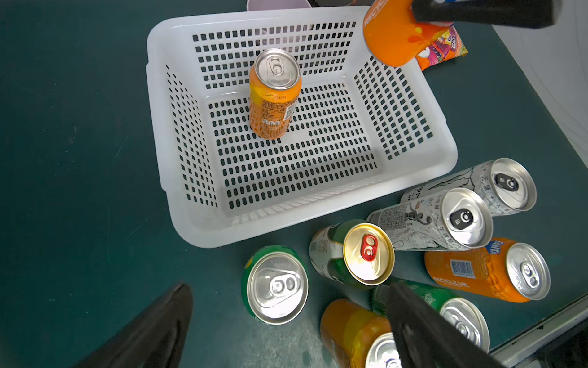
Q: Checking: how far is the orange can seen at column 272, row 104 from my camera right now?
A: 9.7 inches.
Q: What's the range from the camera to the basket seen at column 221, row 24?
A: 10.4 inches.
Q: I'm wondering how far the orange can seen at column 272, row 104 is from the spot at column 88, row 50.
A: 13.5 inches.
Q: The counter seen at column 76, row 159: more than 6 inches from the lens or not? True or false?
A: True.
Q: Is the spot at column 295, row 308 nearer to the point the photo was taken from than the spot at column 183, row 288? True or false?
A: False.
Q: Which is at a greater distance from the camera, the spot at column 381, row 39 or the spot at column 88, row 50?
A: The spot at column 88, row 50.
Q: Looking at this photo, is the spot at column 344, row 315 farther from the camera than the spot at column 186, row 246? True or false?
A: False.
